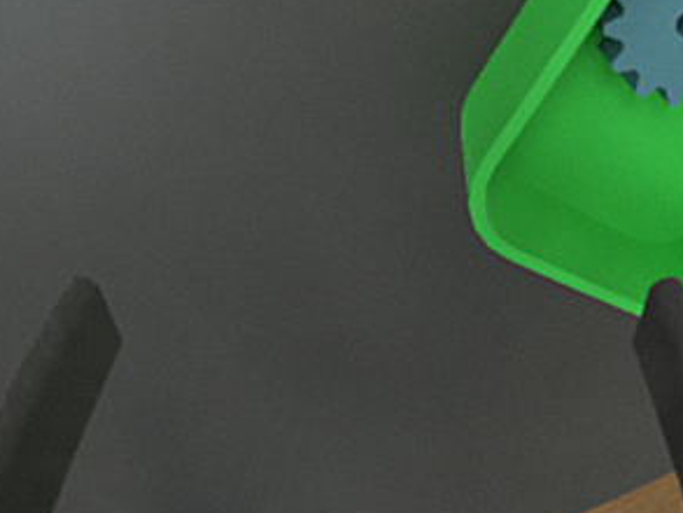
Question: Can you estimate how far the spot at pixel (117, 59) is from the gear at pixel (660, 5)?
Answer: roughly 181 millimetres

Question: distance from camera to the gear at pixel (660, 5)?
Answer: roughly 143 millimetres

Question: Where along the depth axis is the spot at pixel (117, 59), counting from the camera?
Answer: roughly 198 millimetres

